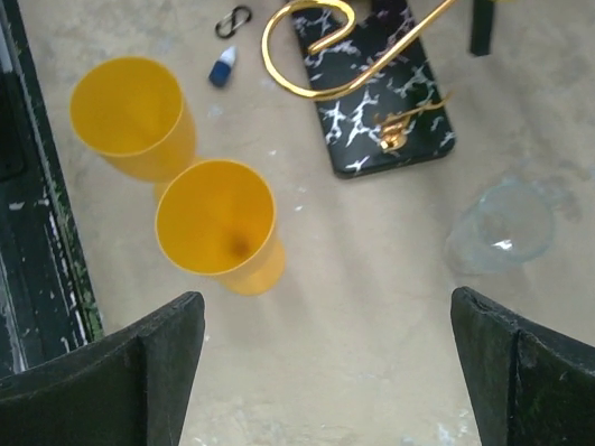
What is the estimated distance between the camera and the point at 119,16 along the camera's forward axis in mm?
558

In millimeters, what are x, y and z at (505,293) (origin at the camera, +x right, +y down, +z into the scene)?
(221, 74, 448)

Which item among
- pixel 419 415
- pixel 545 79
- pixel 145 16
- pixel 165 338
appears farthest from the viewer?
pixel 145 16

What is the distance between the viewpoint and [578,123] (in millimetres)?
498

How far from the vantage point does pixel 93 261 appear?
475mm

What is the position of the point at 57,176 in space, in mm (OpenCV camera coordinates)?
(-263, -50, 502)

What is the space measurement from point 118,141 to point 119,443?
339mm

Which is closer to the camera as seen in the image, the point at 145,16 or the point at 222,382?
the point at 222,382

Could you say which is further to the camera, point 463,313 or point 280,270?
point 280,270

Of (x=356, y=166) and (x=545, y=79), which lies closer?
(x=356, y=166)

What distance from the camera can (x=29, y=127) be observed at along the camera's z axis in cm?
51.7

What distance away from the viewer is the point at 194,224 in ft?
1.18

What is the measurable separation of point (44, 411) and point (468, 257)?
42.3 centimetres

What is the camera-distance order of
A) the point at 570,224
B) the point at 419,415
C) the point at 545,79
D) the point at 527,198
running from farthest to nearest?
the point at 545,79
the point at 570,224
the point at 419,415
the point at 527,198

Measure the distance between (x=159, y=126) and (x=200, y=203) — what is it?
10.8 centimetres

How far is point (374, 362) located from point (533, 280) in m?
0.19

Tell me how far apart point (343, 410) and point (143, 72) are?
35.2cm

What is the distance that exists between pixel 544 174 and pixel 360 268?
0.782 ft

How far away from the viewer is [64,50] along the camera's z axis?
0.55 meters

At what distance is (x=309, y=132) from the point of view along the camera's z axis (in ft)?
1.66

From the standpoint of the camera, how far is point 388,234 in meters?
0.47

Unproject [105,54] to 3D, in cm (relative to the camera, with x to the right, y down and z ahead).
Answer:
(-22.6, -19.9, 54.4)

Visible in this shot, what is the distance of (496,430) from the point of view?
0.10 meters
